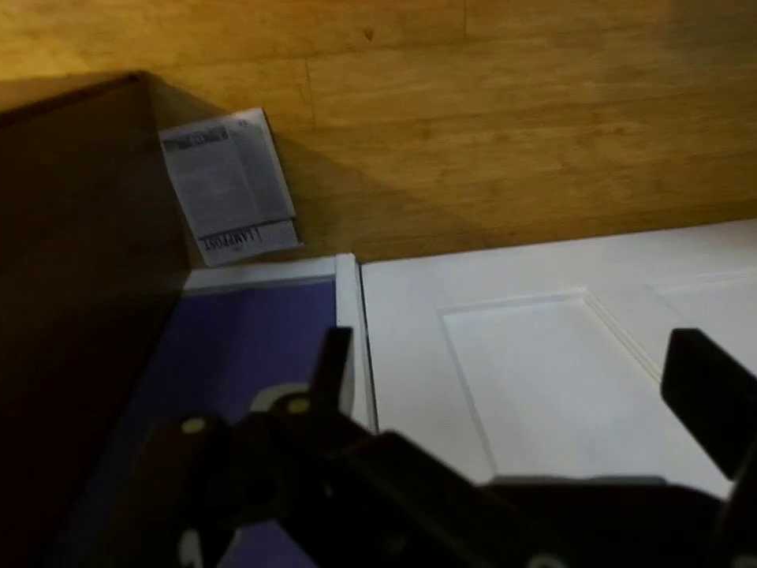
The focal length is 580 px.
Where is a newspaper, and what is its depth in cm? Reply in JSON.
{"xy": [223, 164], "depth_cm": 109.0}
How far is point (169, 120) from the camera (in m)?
1.051
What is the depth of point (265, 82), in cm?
104.0
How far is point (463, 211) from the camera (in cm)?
119.6
